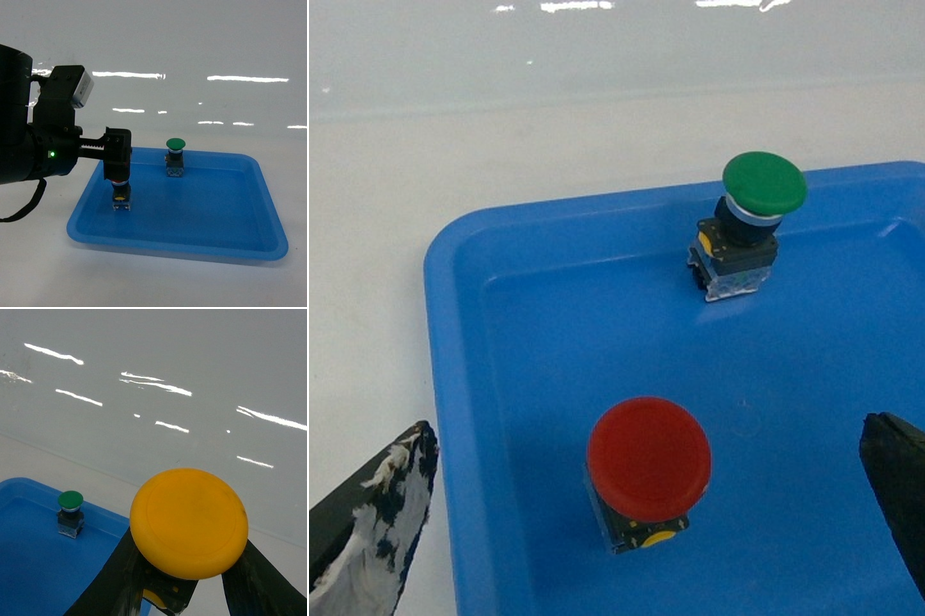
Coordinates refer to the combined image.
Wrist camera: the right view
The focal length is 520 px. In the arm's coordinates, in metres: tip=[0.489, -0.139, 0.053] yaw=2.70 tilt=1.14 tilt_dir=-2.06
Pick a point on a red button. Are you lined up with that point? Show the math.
Red button: at (649, 457)
Going straight down, the gripper lands at: (623, 516)
Gap right in the picture ≈ 0.008 m
Gap up in the picture ≈ 0.016 m
Picture right, in the arm's axes = (cos(yaw), sin(yaw)) = (cos(2.70), sin(2.70)) = (-0.904, 0.427)
Picture up, in the arm's axes = (-sin(yaw), cos(yaw)) = (-0.427, -0.904)
Move = gap right × picture right + gap up × picture up = 0.008 × (-0.904, 0.427) + 0.016 × (-0.427, -0.904) = (-0.014, -0.011) m
Target = tip + move = (0.489, -0.139) + (-0.014, -0.011) = (0.475, -0.150) m
Distance to move = √((-0.014)² + (-0.011)²) = 0.018 m
Lined up (within 0.02 m)? 0.018 < 0.02, so yes
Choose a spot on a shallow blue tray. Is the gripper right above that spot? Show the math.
Shallow blue tray: at (508, 385)
Going straight down, the gripper lands at: (623, 516)
Gap right in the picture ≈ -0.045 m
Gap up in the picture ≈ 0.077 m
Picture right, in the arm's axes = (cos(yaw), sin(yaw)) = (cos(2.70), sin(2.70)) = (-0.904, 0.427)
Picture up, in the arm's axes = (-sin(yaw), cos(yaw)) = (-0.427, -0.904)
Move = gap right × picture right + gap up × picture up = -0.045 × (-0.904, 0.427) + 0.077 × (-0.427, -0.904) = (0.008, -0.089) m
Target = tip + move = (0.489, -0.139) + (0.008, -0.089) = (0.497, -0.228) m
Distance to move = √(0.008² + (-0.089)²) = 0.089 m
Lined up (within 0.02 m)? 0.089 ≥ 0.02, so no
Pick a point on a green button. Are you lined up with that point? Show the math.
Green button: at (761, 186)
Going straight down, the gripper lands at: (623, 516)
Gap right in the picture ≈ 0.065 m
Gap up in the picture ≈ 0.139 m
Picture right, in the arm's axes = (cos(yaw), sin(yaw)) = (cos(2.70), sin(2.70)) = (-0.904, 0.427)
Picture up, in the arm's axes = (-sin(yaw), cos(yaw)) = (-0.427, -0.904)
Move = gap right × picture right + gap up × picture up = 0.065 × (-0.904, 0.427) + 0.139 × (-0.427, -0.904) = (-0.118, -0.098) m
Target = tip + move = (0.489, -0.139) + (-0.118, -0.098) = (0.371, -0.237) m
Distance to move = √((-0.118)² + (-0.098)²) = 0.153 m
Lined up (within 0.02 m)? 0.153 ≥ 0.02, so no
